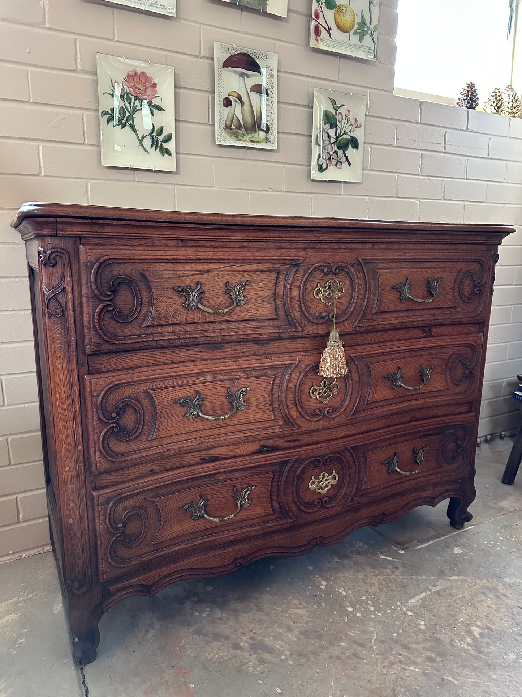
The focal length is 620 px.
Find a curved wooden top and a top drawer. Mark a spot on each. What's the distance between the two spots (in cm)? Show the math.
Curved wooden top: pixel (241, 220), depth ≈ 146.0 cm
Top drawer: pixel (270, 291), depth ≈ 154.9 cm
Difference in the image plane ≈ 17.3 cm
Depth difference = 154.9 - 146.0 = 8.9 cm
Distance = √(difference in the image plane² + depth difference²) = √(17.3² + 8.9²) = 19.5 cm
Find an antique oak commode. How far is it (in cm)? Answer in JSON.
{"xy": [246, 385], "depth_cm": 156.5}
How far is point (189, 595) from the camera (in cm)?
177.7
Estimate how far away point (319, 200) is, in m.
2.269
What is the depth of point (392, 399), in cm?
181.4
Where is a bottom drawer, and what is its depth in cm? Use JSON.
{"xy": [268, 495], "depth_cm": 166.7}
